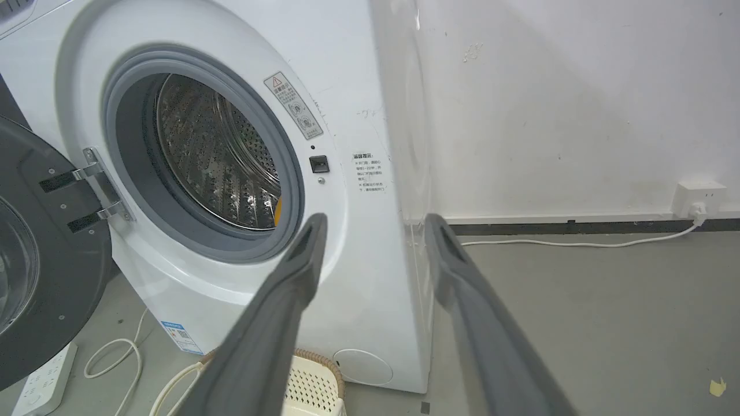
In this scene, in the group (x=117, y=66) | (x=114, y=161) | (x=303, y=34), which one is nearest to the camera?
(x=303, y=34)

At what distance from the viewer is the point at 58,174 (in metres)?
0.42

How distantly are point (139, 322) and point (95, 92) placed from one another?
77.4 centimetres

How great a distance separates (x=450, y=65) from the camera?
2.367 feet

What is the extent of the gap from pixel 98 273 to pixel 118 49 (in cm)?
37.4

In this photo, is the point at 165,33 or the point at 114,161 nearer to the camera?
the point at 165,33

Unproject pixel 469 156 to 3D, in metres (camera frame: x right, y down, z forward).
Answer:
(0.293, -0.137, 0.813)

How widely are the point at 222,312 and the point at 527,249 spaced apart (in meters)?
0.81

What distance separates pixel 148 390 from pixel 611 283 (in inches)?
45.07

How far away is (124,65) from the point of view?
14.08 inches

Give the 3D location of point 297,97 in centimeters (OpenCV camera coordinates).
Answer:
(-7.9, -12.0, 31.8)

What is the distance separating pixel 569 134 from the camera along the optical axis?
2.359ft

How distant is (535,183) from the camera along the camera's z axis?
79.9 cm

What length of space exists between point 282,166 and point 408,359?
0.37 metres

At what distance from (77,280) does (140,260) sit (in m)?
0.10

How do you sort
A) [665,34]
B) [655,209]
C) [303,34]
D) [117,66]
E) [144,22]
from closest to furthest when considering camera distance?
[303,34] < [144,22] < [117,66] < [665,34] < [655,209]

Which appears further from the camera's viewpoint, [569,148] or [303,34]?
[569,148]

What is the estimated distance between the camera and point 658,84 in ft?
2.05

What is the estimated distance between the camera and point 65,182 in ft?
1.41

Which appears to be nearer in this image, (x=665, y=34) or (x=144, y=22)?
(x=144, y=22)

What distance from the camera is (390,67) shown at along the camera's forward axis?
302mm

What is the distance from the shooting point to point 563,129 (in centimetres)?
71.7

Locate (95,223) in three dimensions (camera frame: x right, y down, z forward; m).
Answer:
(-0.461, 0.034, 0.463)
